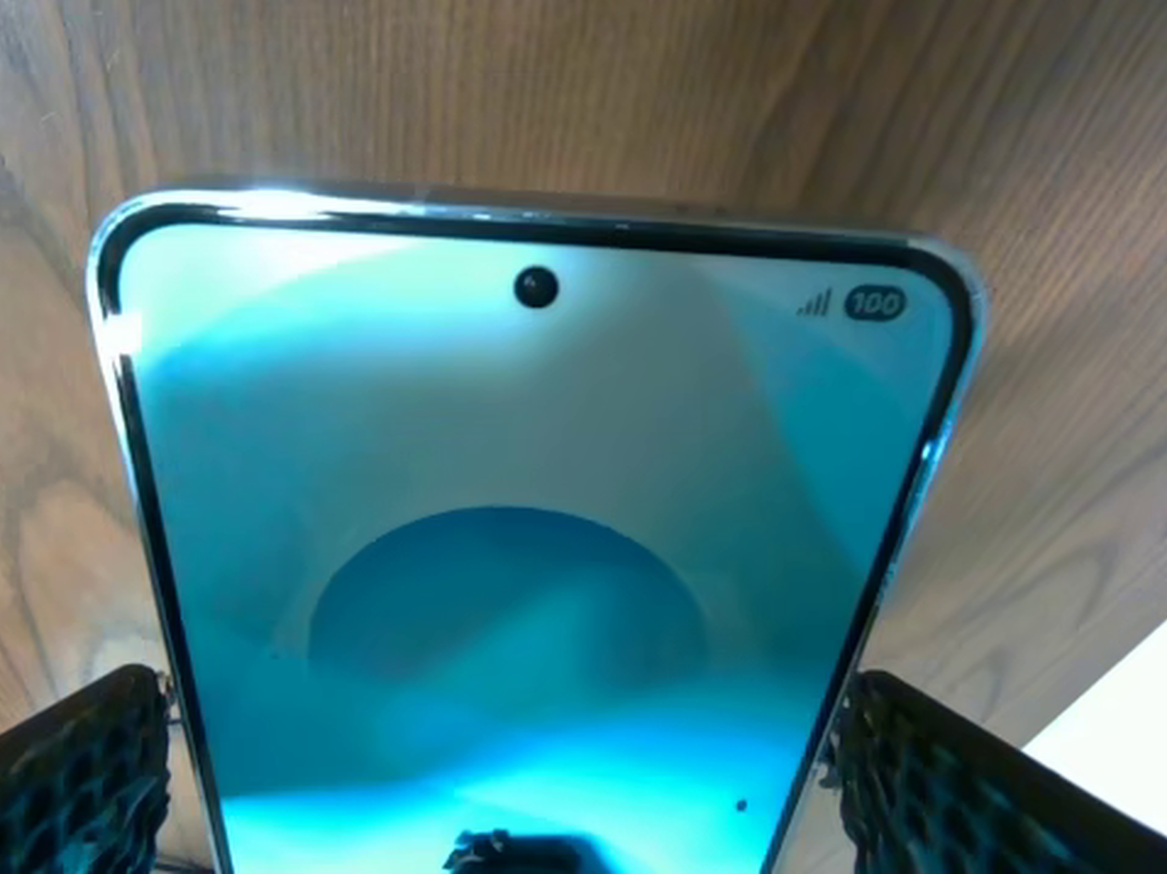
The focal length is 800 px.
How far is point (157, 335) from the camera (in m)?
0.068
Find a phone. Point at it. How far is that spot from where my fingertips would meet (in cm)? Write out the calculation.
Where the fingertips would meet: at (490, 716), depth: about 9.5 cm
Phone: at (533, 443), depth: about 7.3 cm
Forward = object depth - fingertip depth = 7.3 - 9.5 = -2.2 cm
Right of the fingertips: about 0.4 cm
Down from the fingertips: about -3.3 cm
Total distance = sqrt(forward^2 + right^2 + down^2) = sqrt((-2.2)^2 + 0.4^2 + (-3.3)^2) = 4.0 cm
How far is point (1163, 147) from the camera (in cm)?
23.8
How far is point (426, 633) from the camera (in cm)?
8.5
